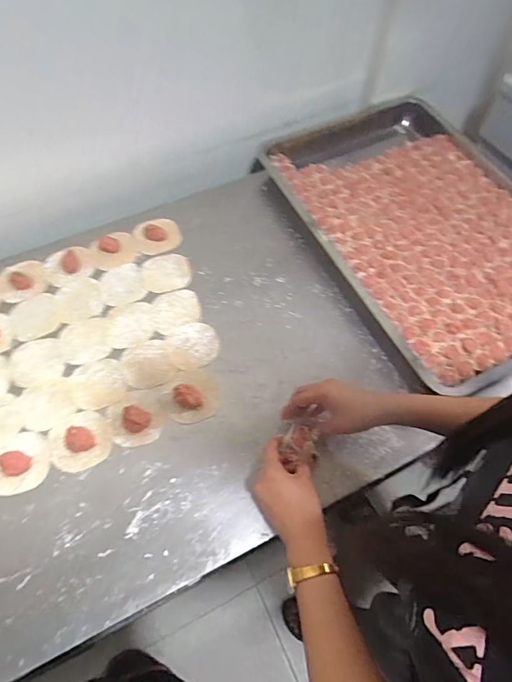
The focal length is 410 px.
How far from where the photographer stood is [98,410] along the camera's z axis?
1.914 feet

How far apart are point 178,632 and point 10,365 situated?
2.917 feet

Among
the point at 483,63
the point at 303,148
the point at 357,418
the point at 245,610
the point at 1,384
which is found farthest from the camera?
the point at 245,610

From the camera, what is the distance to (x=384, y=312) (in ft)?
2.019

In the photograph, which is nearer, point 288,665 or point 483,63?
point 483,63

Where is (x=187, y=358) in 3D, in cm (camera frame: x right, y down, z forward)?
(-10.4, 2.6, 62.3)

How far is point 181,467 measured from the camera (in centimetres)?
54.6

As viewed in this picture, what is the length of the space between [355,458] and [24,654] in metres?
0.441

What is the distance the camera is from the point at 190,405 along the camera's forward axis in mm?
575

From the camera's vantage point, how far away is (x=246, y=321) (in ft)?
2.143

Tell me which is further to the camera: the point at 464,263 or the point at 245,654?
the point at 245,654

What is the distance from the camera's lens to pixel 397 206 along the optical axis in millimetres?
720

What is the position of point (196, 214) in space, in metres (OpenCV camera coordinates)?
(-0.110, -0.231, 0.751)

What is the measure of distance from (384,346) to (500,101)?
607 millimetres

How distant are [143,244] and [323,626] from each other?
2.055ft

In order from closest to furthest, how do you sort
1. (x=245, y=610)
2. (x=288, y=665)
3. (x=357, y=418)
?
(x=357, y=418), (x=288, y=665), (x=245, y=610)

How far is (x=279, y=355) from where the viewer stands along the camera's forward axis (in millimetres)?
620

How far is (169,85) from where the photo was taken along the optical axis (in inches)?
24.88

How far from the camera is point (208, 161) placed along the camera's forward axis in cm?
84.9

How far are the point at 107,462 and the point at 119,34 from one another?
569 millimetres

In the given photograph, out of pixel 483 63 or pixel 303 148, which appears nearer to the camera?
pixel 303 148

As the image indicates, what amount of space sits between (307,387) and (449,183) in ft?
1.617

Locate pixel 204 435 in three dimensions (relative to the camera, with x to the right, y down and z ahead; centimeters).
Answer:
(-7.0, 13.0, 56.5)
